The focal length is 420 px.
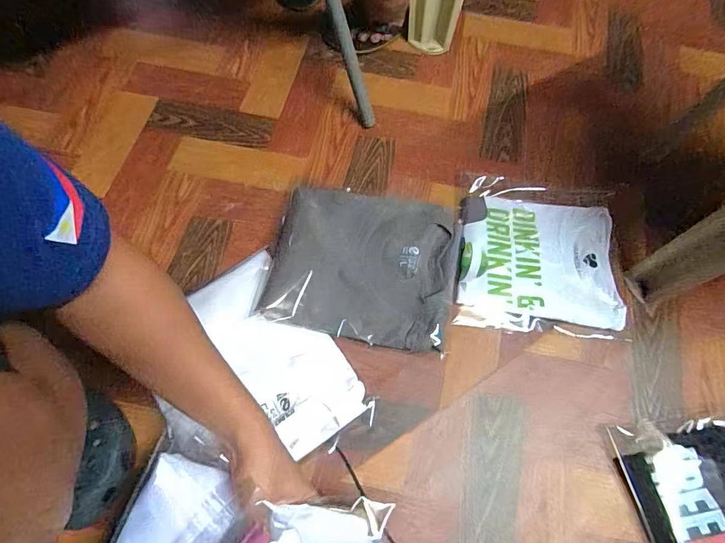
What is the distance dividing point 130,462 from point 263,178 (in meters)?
0.430

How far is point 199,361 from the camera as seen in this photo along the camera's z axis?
383 mm

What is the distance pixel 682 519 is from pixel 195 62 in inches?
38.51

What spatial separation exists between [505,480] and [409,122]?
0.565 m

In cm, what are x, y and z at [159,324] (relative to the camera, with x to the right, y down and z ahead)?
(-17.5, 4.5, 36.2)

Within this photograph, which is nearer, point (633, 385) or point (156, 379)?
point (156, 379)

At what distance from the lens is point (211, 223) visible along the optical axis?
63.2cm

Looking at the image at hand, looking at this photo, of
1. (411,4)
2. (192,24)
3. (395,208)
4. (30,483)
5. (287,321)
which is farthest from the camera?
(192,24)

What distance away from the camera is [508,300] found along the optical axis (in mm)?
598

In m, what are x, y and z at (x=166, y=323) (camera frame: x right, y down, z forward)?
(-0.170, 0.045, 0.367)

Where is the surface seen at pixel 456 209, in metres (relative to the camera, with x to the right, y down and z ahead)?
(0.145, -0.095, 0.647)

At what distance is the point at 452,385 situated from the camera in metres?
0.561

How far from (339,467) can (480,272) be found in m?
0.324

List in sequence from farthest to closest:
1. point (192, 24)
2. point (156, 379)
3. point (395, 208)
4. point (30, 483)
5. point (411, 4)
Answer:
point (192, 24)
point (411, 4)
point (395, 208)
point (156, 379)
point (30, 483)

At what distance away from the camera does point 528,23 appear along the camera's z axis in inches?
32.93

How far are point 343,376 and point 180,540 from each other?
0.236 meters

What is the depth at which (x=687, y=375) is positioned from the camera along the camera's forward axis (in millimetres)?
580

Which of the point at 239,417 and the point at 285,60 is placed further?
the point at 285,60

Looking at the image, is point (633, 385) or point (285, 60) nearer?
point (633, 385)

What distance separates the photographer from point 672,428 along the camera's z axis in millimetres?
550

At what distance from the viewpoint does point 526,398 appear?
22.33 inches

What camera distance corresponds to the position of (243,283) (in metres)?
0.560

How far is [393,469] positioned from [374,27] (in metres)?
0.724
